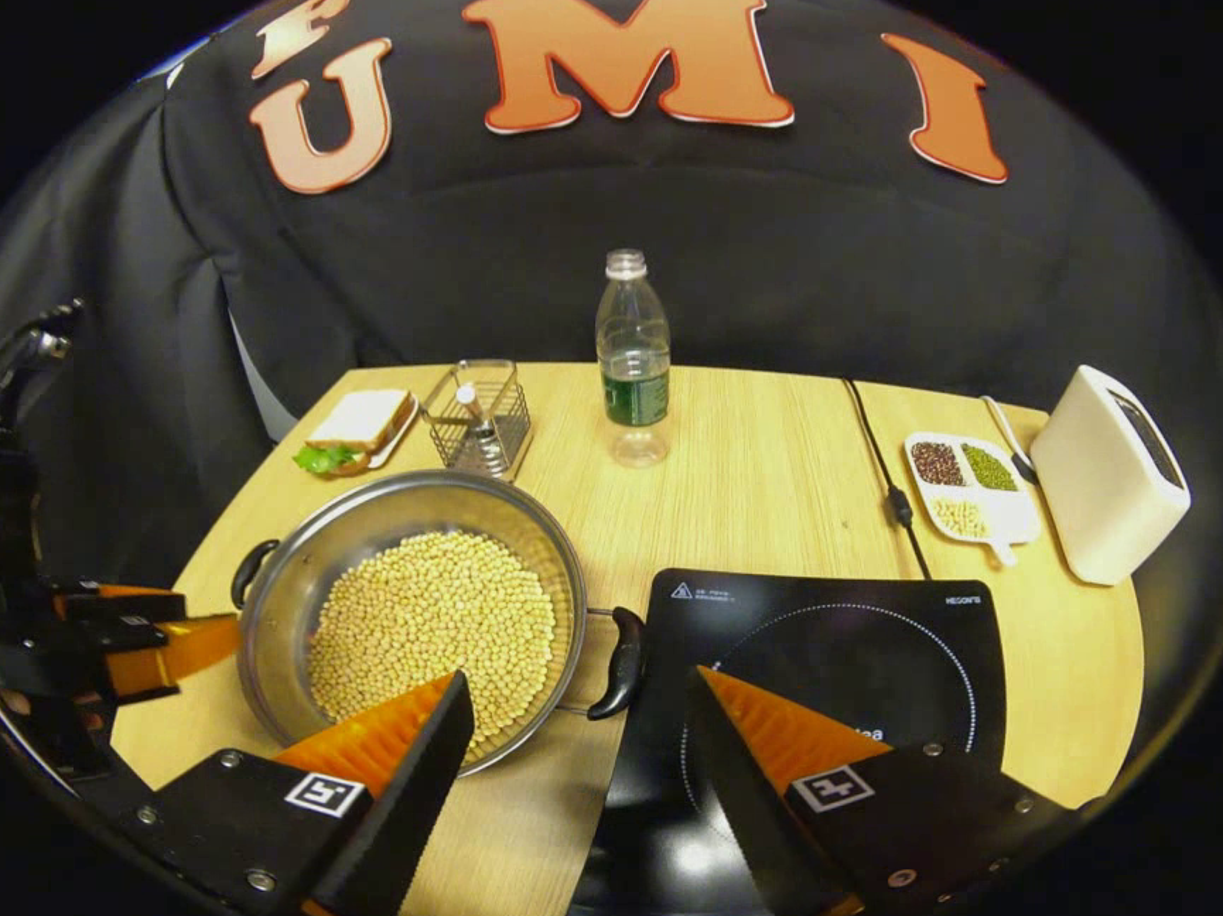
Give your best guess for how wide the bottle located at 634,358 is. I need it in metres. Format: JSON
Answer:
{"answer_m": 0.058}
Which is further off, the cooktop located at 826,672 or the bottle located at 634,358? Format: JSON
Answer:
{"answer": "bottle"}
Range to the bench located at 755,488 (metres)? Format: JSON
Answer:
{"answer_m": 0.403}
